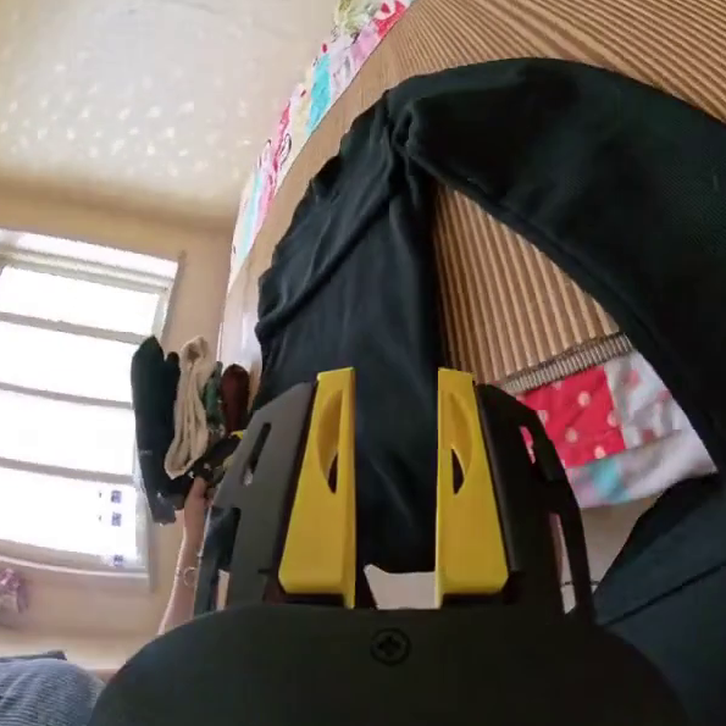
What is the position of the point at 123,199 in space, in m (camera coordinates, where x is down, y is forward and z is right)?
(-0.967, 1.629, -1.412)

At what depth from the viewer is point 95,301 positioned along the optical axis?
5.635ft

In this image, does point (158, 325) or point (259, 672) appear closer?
point (259, 672)

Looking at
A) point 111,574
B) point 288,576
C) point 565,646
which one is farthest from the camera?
point 111,574

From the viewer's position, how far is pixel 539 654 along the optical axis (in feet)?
0.121

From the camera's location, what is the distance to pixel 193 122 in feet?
4.207

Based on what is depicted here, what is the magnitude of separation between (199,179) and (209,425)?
1.535 m

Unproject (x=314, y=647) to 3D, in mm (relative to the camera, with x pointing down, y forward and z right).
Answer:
(43, 42, -8)

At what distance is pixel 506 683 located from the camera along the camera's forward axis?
34 mm

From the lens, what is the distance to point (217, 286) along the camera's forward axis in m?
1.903

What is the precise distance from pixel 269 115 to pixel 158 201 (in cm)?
88.1

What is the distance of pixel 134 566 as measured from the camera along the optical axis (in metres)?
1.321

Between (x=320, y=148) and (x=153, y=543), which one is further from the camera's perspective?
(x=153, y=543)

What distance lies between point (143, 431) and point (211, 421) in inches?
5.97

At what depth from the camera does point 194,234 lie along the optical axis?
1.906m

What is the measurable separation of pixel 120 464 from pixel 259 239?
139.1 cm

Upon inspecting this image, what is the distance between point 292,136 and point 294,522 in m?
1.178

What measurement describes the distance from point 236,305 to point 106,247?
124.9 cm

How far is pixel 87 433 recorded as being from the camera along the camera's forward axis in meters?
1.459

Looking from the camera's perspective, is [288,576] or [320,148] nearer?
[288,576]

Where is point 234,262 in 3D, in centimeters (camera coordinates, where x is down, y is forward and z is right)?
(-43.3, 140.5, -55.6)

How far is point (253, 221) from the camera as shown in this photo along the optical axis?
1201 millimetres

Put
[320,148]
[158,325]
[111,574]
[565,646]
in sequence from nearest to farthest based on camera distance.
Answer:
[565,646] < [320,148] < [111,574] < [158,325]
